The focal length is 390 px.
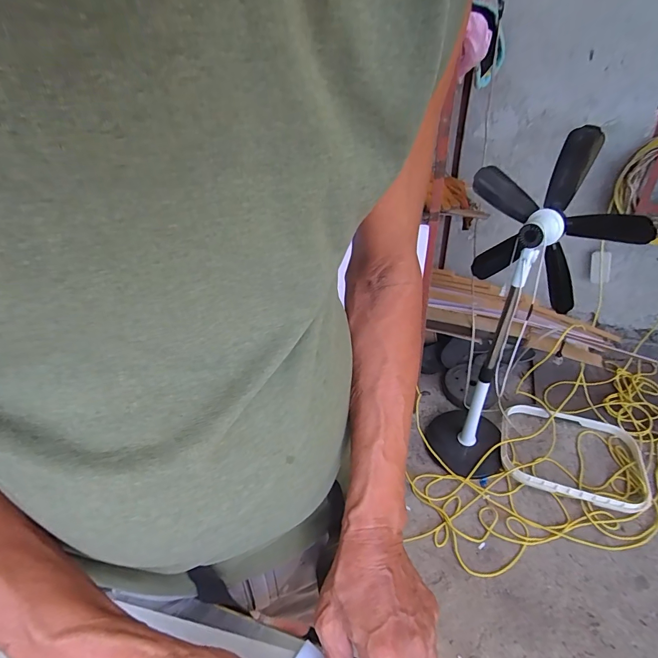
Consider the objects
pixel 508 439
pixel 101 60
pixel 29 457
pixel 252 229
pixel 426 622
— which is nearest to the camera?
pixel 101 60

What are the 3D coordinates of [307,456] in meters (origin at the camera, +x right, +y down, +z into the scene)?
(-0.014, 0.092, 0.275)

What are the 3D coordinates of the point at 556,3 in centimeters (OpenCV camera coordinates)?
(64.7, -91.5, 108.6)

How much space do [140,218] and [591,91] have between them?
1368 mm

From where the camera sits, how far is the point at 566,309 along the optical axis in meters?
0.908

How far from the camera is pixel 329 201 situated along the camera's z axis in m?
0.203

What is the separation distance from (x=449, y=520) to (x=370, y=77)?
47.18 inches

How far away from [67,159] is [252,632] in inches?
14.78

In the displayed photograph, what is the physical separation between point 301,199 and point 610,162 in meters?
1.383

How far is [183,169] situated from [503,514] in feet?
4.244

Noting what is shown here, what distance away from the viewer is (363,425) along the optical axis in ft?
1.095

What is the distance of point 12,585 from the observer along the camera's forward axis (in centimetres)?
24.0

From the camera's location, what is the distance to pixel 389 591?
11.06 inches

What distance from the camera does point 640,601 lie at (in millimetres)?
928

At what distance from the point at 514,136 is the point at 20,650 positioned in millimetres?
1483

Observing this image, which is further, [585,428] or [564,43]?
[585,428]

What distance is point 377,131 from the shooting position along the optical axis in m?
0.198

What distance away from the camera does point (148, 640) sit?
24.5cm

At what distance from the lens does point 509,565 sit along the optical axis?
3.309 feet

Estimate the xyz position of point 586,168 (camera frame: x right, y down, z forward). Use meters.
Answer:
(0.563, -0.346, 0.815)

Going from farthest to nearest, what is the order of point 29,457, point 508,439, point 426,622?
point 508,439
point 426,622
point 29,457

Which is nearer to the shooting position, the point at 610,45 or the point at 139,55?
the point at 139,55
